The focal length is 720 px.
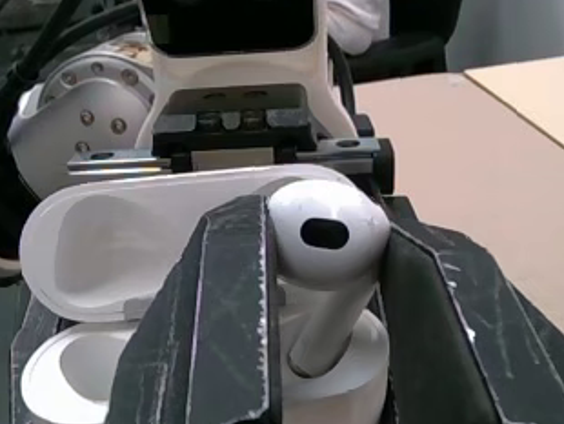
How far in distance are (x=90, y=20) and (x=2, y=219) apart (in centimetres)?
9.9

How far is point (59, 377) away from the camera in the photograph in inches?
4.75

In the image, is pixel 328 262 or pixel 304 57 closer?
pixel 328 262

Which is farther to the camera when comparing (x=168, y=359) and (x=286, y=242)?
(x=286, y=242)

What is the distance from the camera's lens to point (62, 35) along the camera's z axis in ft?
0.75

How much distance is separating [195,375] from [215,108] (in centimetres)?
11.7

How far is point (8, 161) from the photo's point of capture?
0.882ft

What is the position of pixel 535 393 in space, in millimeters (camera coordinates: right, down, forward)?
(22, 16, 64)

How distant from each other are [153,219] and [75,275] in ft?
0.06

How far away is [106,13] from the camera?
22.5cm

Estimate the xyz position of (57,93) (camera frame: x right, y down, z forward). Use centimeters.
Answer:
(-7.6, -4.0, 24.1)

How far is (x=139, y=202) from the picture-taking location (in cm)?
13.0

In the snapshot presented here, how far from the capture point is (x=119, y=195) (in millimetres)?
129

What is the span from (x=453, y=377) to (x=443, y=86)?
69.2 cm

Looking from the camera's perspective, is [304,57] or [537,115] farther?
[537,115]

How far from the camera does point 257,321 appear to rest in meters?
0.07

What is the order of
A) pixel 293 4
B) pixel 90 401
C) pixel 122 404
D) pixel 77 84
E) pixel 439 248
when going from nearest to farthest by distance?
pixel 122 404, pixel 439 248, pixel 90 401, pixel 293 4, pixel 77 84

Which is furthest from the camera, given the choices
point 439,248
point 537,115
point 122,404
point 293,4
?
point 537,115

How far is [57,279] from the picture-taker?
126 mm

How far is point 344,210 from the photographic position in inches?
3.84

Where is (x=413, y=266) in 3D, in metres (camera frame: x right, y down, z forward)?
(0.015, 0.006, 0.085)

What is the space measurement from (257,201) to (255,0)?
0.07 metres
